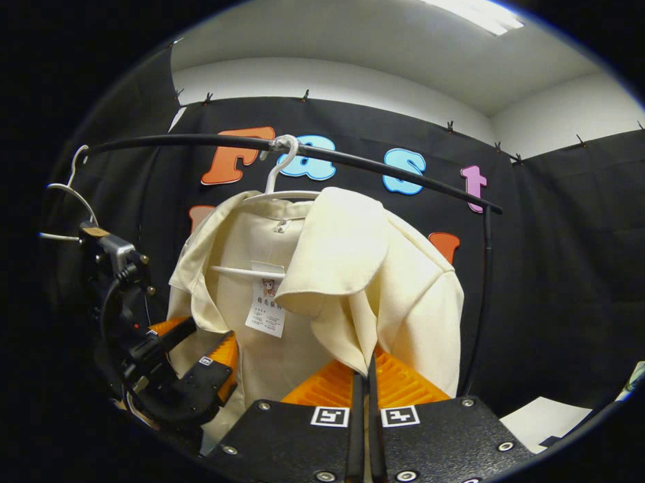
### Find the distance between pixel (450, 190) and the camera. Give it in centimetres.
33.9 centimetres.

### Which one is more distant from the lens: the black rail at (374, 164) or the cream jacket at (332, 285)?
The black rail.

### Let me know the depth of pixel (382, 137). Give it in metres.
0.914 metres.

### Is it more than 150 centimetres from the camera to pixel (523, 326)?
No.

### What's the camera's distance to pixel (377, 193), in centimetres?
85.7 centimetres.

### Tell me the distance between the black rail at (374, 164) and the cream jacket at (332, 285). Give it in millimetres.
256 millimetres.

